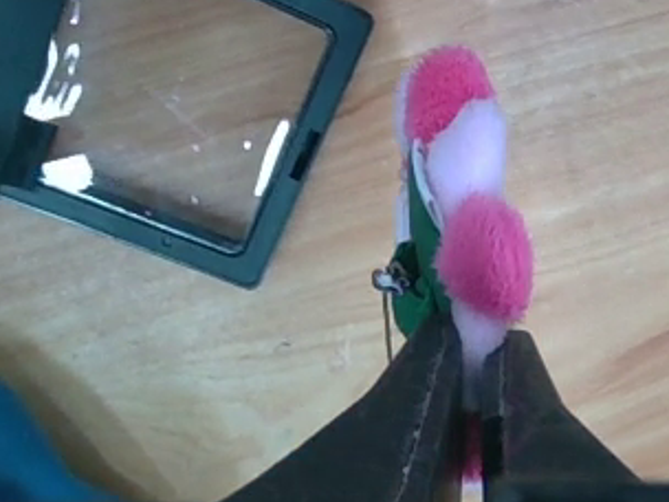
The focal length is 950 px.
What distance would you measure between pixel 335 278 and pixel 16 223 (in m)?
0.073

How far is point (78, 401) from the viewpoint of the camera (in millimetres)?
247

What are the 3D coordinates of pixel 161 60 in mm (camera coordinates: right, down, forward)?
(-37, -42, 217)

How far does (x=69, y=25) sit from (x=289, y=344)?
0.089 meters

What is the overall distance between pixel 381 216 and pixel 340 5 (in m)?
0.052

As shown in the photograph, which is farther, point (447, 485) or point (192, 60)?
point (192, 60)

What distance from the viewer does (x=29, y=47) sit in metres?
0.142

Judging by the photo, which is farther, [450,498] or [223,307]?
[223,307]

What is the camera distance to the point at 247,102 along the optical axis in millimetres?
220

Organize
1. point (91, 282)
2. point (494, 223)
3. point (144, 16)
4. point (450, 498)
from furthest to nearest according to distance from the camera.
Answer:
point (91, 282) > point (144, 16) > point (494, 223) > point (450, 498)

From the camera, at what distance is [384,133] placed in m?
0.224

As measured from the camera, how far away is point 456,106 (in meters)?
0.138

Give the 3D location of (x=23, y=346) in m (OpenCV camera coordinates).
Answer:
(-0.072, 0.022, 0.242)

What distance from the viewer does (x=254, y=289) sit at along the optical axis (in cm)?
22.8

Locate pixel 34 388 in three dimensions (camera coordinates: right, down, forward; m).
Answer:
(-0.071, 0.033, 0.246)

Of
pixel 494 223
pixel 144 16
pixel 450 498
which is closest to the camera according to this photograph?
pixel 450 498

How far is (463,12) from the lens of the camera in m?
0.214

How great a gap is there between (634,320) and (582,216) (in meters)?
0.033

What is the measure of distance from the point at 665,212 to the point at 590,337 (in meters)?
0.039

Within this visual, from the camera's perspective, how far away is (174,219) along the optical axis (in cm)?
22.7

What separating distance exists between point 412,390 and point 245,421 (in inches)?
5.73

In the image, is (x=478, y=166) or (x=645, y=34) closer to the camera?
(x=478, y=166)

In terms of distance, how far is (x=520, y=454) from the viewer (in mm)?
88
